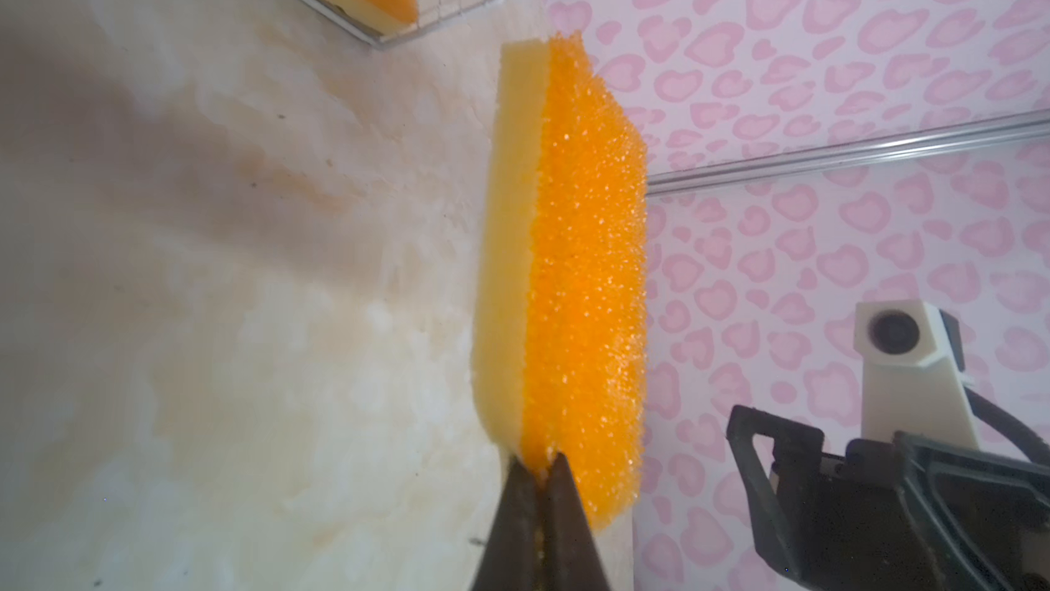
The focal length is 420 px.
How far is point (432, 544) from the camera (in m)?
0.227
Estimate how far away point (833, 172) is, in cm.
75.9
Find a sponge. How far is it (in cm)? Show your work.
Location: (562, 311)
Edge pixels: (556, 453), (566, 38)
Size in the image = sqrt((566 - 556)**2 + (453 - 38)**2) = 415 px
True size ~ 9.0 cm
Depth = focal length * true size / size in the image = 420 * 9.0 / 415 = 9.1 cm
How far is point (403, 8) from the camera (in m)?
0.196
